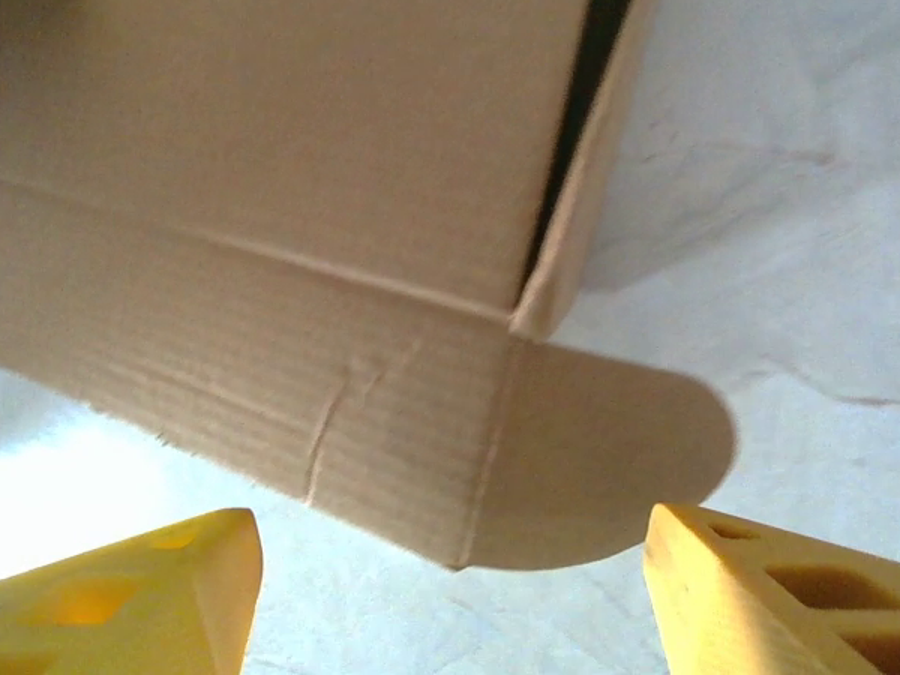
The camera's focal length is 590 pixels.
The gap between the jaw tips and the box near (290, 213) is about 0.068 meters.
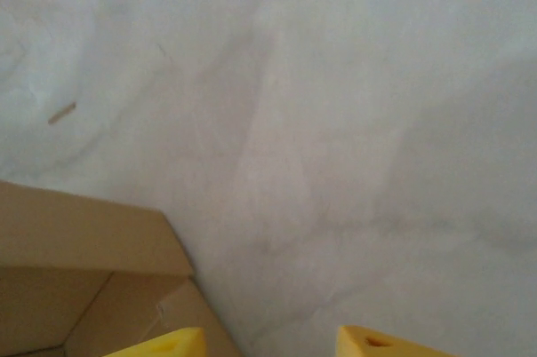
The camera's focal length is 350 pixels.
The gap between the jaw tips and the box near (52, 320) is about 0.193 meters.
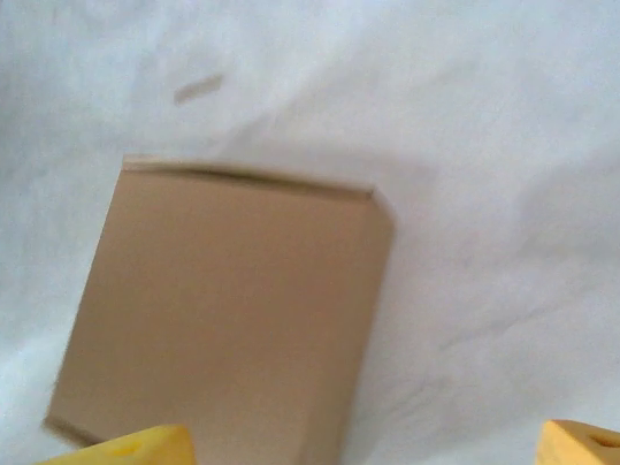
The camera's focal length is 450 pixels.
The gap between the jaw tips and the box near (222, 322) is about 0.136 meters.
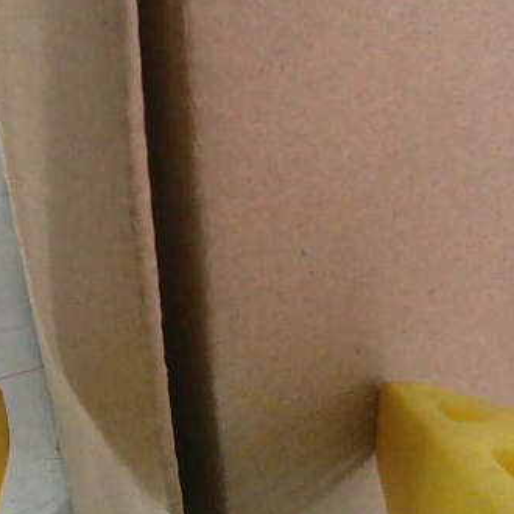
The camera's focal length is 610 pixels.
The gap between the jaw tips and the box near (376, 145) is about 0.049 meters.
